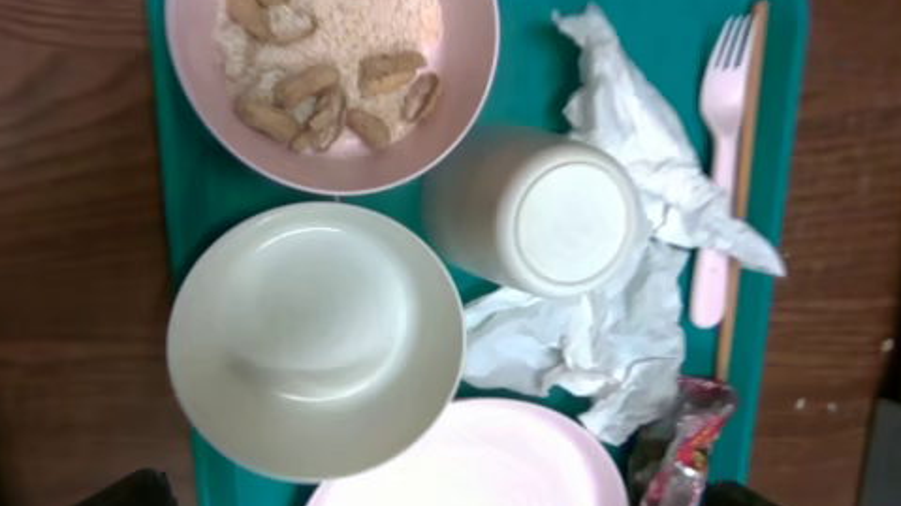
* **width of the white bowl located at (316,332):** 11.8 centimeters.
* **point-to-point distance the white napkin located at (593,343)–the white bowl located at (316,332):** 13.7 centimeters.
